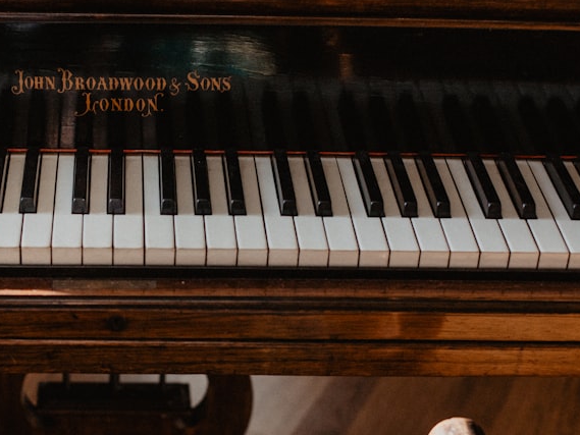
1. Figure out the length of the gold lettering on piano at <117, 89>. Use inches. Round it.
It comes to about 7in.
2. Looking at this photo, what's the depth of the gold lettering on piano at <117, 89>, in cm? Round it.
Somewhere near 110cm.
